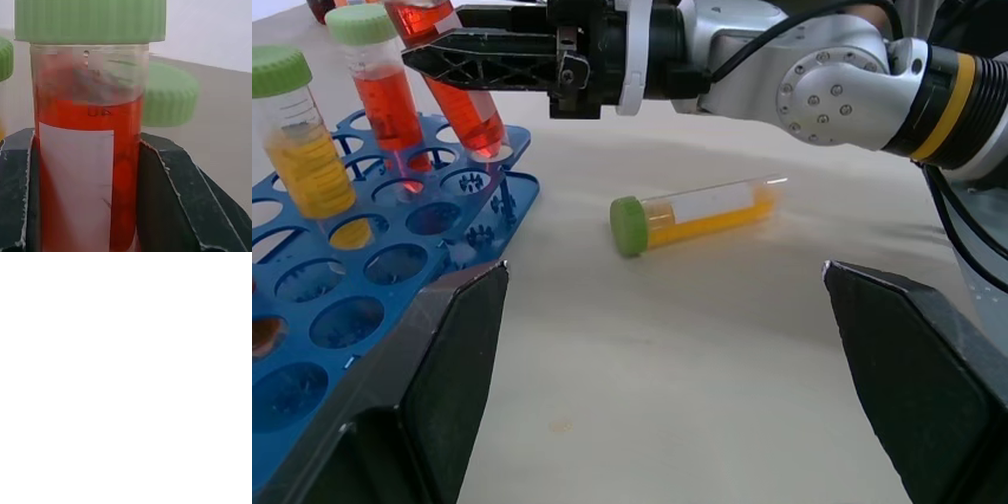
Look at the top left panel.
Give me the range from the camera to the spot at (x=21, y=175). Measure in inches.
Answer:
2.7 inches
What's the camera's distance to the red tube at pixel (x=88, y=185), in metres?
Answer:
0.080 metres
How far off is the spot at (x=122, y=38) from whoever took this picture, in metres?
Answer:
0.072 metres
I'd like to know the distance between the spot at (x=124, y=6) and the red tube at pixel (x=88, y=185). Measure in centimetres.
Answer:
3.7 centimetres
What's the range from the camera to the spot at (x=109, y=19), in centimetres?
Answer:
7.0 centimetres
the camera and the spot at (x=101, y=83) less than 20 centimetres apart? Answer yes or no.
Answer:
yes
